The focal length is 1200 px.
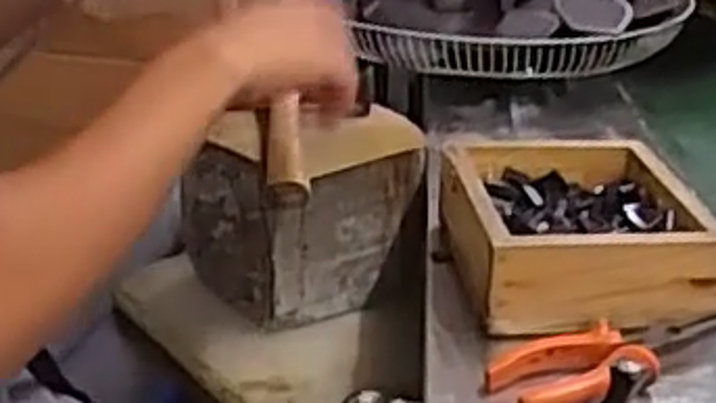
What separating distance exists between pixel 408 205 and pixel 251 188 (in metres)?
0.145

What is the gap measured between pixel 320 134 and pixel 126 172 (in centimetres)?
32.9

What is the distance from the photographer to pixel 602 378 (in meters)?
0.627

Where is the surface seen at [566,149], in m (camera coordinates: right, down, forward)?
(0.150, -0.037, 0.852)

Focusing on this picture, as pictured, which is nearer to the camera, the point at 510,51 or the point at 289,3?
the point at 289,3

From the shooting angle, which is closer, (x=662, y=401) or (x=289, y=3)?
(x=662, y=401)

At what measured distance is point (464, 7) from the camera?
121.1 cm

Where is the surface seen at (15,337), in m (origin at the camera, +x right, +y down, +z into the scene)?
(-0.150, 0.059, 0.542)

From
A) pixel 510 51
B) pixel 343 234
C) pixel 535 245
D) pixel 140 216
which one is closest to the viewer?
pixel 140 216

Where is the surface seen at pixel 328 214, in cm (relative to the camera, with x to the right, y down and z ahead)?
(-2.2, 1.0, 94.2)

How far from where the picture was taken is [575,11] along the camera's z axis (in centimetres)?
117.0

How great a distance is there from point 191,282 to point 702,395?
1.555 feet

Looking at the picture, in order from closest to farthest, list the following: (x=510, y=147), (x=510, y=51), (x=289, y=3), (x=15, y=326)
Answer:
(x=15, y=326)
(x=289, y=3)
(x=510, y=147)
(x=510, y=51)

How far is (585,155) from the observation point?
2.798 ft

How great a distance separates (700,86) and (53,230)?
1.073m

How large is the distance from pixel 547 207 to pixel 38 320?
377 mm

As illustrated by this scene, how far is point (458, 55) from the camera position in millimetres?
1126

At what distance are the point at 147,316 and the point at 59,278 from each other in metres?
0.454

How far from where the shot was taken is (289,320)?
97.1 cm

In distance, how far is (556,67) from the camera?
112.4cm

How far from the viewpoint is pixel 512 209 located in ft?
2.665

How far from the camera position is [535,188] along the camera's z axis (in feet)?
2.709
